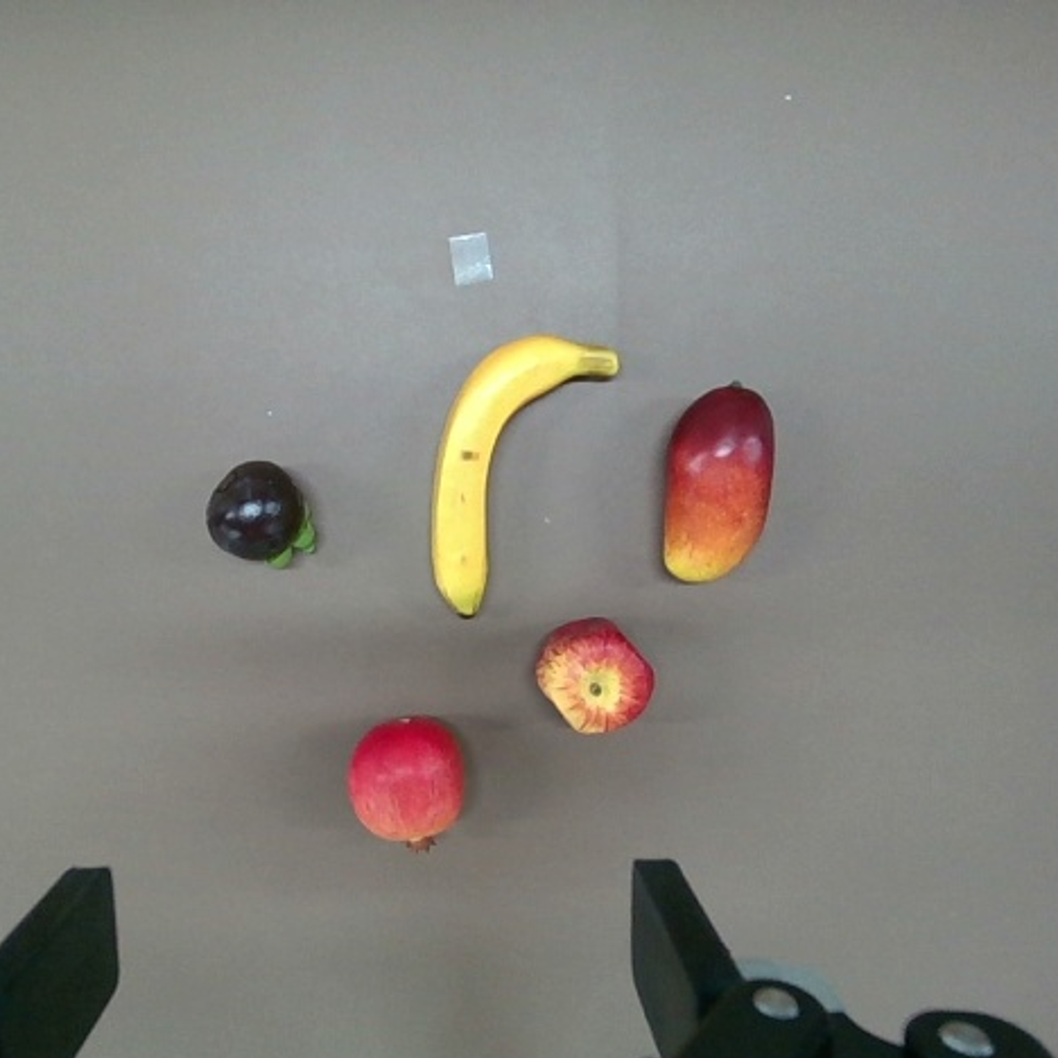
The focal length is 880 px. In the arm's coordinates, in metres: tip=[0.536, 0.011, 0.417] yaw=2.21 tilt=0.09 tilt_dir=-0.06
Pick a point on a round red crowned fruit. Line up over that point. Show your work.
Round red crowned fruit: at (405, 774)
Where the gripper would land: (455, 552)
Error right in the picture ≈ -0.032 m
Error up in the picture ≈ -0.135 m
Picture right, in the arm's axes = (cos(yaw), sin(yaw)) = (cos(2.21), sin(2.21)) = (-0.597, 0.803)
Picture up, in the arm's axes = (-sin(yaw), cos(yaw)) = (-0.803, -0.597)
Move = error right × picture right + error up × picture up = -0.032 × (-0.597, 0.803) + (-0.135) × (-0.803, -0.597) = (0.128, 0.055) m
Target = tip + move = (0.536, 0.011) + (0.128, 0.055) = (0.664, 0.066) m
Length of the move = √(0.128² + 0.055²) = 0.139 m
Already lined up (within 0.02 m)? 0.139 ≥ 0.02, so no
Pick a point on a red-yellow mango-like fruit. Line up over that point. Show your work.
Red-yellow mango-like fruit: at (722, 446)
Where the gripper would land: (455, 552)
Error right in the picture ≈ 0.157 m
Error up in the picture ≈ 0.064 m
Picture right, in the arm's axes = (cos(yaw), sin(yaw)) = (cos(2.21), sin(2.21)) = (-0.597, 0.803)
Picture up, in the arm's axes = (-sin(yaw), cos(yaw)) = (-0.803, -0.597)
Move = error right × picture right + error up × picture up = 0.157 × (-0.597, 0.803) + 0.064 × (-0.803, -0.597) = (-0.145, 0.088) m
Target = tip + move = (0.536, 0.011) + (-0.145, 0.088) = (0.391, 0.099) m
Length of the move = √((-0.145)² + 0.088²) = 0.170 m
Already lined up (within 0.02 m)? 0.170 ≥ 0.02, so no
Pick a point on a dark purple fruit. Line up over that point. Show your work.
Dark purple fruit: at (258, 518)
Where the gripper would land: (455, 552)
Error right in the picture ≈ -0.118 m
Error up in the picture ≈ 0.024 m
Picture right, in the arm's axes = (cos(yaw), sin(yaw)) = (cos(2.21), sin(2.21)) = (-0.597, 0.803)
Picture up, in the arm's axes = (-sin(yaw), cos(yaw)) = (-0.803, -0.597)
Move = error right × picture right + error up × picture up = -0.118 × (-0.597, 0.803) + 0.024 × (-0.803, -0.597) = (0.051, -0.109) m
Target = tip + move = (0.536, 0.011) + (0.051, -0.109) = (0.587, -0.098) m
Length of the move = √(0.051² + (-0.109)²) = 0.120 m
Already lined up (within 0.02 m)? 0.120 ≥ 0.02, so no
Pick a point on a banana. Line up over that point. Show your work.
Banana: at (530, 367)
Where the gripper would land: (455, 552)
Error right in the picture ≈ 0.046 m
Error up in the picture ≈ 0.113 m
Picture right, in the arm's axes = (cos(yaw), sin(yaw)) = (cos(2.21), sin(2.21)) = (-0.597, 0.803)
Picture up, in the arm's axes = (-sin(yaw), cos(yaw)) = (-0.803, -0.597)
Move = error right × picture right + error up × picture up = 0.046 × (-0.597, 0.803) + 0.113 × (-0.803, -0.597) = (-0.118, -0.031) m
Target = tip + move = (0.536, 0.011) + (-0.118, -0.031) = (0.418, -0.020) m
Length of the move = √((-0.118)² + (-0.031)²) = 0.122 m
Already lined up (within 0.02 m)? 0.122 ≥ 0.02, so no
